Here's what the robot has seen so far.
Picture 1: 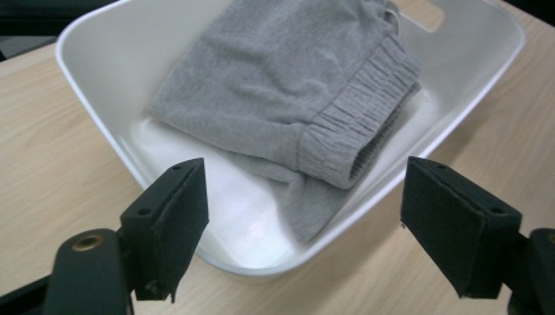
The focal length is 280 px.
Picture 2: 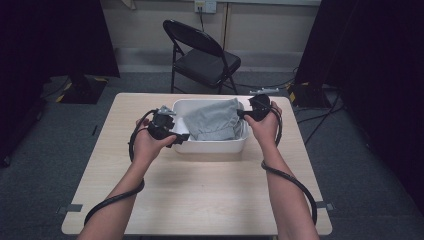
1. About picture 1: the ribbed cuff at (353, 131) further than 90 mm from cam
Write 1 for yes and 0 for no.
1
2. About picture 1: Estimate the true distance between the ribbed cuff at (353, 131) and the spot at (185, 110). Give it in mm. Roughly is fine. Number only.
135
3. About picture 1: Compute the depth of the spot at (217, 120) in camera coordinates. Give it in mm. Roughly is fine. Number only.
222
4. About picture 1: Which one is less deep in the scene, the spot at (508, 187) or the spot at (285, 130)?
spot at (285, 130)
